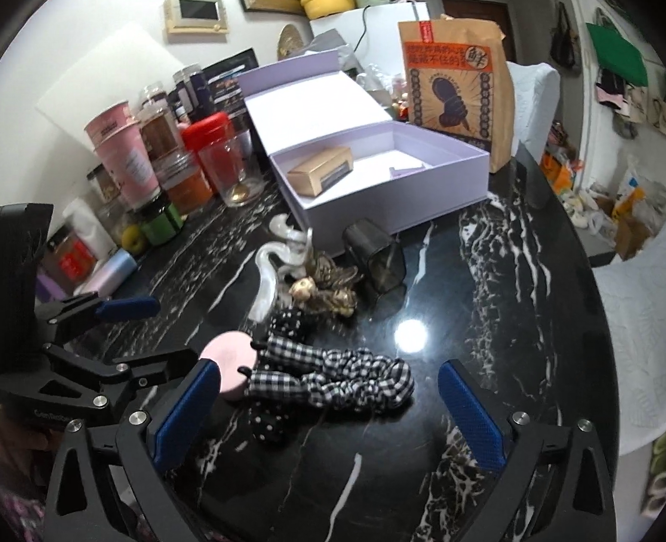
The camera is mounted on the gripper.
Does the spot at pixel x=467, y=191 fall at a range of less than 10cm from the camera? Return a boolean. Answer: false
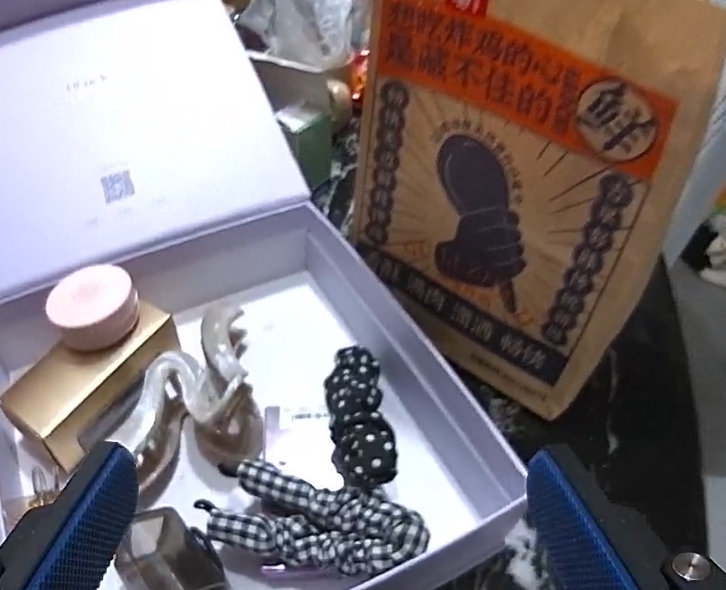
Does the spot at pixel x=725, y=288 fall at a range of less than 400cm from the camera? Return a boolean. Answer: true
